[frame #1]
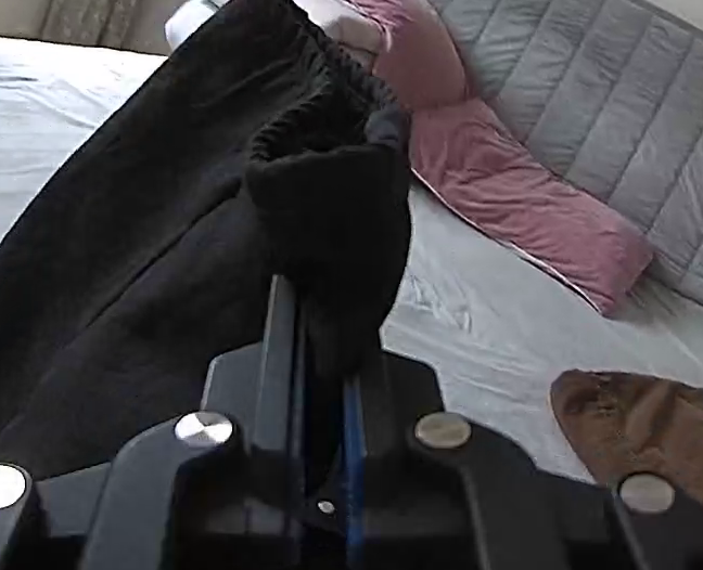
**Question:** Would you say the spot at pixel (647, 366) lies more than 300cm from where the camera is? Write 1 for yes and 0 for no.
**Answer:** 0

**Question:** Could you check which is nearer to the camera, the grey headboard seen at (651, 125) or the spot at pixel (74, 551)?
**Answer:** spot at pixel (74, 551)

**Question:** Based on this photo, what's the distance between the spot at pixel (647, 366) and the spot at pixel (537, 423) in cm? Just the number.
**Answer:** 45

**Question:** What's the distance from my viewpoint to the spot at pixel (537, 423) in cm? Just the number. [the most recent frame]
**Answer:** 87

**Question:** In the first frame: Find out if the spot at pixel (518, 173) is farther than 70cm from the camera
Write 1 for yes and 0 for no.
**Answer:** 1

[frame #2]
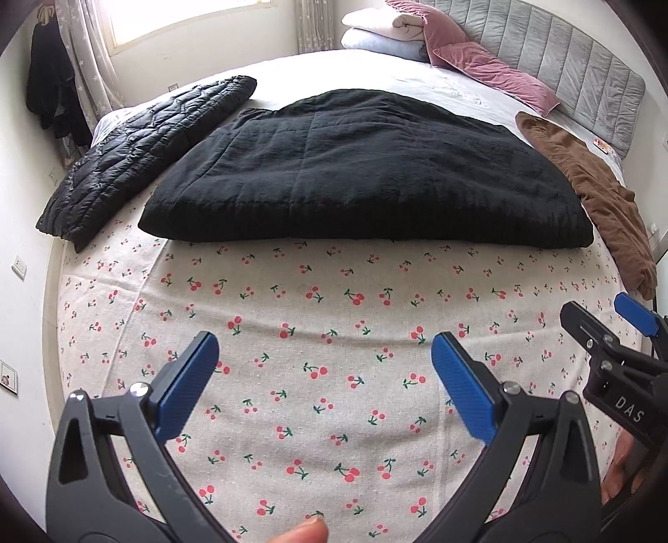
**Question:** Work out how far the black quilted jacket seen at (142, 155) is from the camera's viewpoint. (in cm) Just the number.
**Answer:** 34

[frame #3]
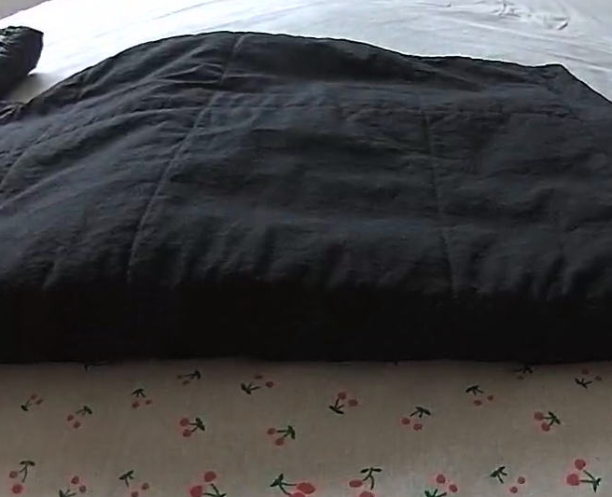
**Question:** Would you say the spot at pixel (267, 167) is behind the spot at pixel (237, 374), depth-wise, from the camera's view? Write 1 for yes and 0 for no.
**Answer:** 1

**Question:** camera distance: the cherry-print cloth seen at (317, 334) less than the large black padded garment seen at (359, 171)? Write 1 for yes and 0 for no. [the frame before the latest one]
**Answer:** 1

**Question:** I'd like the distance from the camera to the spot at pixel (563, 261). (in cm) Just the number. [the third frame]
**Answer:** 25

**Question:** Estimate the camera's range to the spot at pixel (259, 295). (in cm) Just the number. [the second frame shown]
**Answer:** 25

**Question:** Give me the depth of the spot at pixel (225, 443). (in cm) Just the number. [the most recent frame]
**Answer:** 23

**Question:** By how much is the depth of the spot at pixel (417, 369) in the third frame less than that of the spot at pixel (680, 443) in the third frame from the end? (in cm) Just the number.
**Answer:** 63

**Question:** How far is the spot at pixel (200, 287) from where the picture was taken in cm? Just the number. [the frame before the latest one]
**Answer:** 25

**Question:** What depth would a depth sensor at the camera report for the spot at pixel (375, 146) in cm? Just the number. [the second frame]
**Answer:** 30

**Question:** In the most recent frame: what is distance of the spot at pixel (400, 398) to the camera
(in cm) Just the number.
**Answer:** 24

